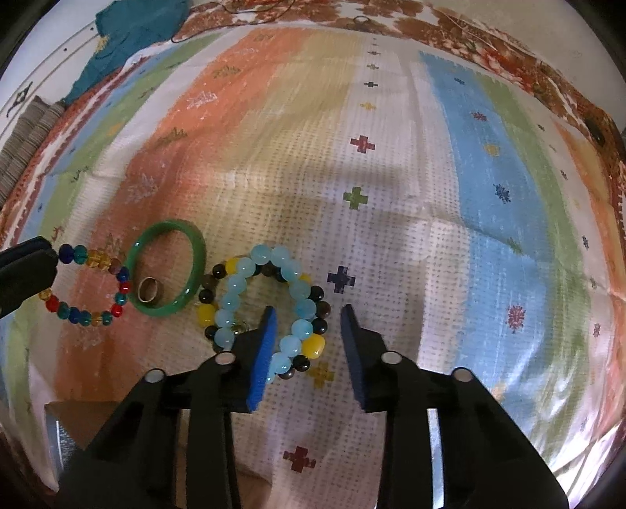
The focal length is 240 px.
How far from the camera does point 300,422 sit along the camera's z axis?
11.3 centimetres

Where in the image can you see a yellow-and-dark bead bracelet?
[313, 344]

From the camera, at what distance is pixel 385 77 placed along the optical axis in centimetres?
22.6

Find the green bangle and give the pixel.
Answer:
(168,270)

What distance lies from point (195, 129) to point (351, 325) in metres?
0.23

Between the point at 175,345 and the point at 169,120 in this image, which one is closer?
the point at 175,345

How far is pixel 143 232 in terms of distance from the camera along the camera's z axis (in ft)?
0.52

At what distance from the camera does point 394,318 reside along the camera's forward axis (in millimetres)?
131

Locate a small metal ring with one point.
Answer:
(147,290)

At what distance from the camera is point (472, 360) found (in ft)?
0.39

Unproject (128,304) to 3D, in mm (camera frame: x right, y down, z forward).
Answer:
(-139, 37, 140)

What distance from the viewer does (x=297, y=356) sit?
12.3 centimetres

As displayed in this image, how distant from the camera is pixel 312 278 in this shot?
14.2 cm

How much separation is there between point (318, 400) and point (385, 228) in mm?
113

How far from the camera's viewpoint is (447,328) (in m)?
0.13

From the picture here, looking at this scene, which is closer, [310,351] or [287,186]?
[310,351]

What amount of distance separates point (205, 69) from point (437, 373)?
0.41 m

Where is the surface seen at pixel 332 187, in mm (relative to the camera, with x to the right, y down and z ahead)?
(14, -47, 162)

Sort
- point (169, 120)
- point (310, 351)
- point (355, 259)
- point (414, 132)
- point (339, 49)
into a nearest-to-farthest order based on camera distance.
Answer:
1. point (310, 351)
2. point (355, 259)
3. point (414, 132)
4. point (169, 120)
5. point (339, 49)

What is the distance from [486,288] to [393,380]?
0.12 meters

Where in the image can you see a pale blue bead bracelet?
(304,309)
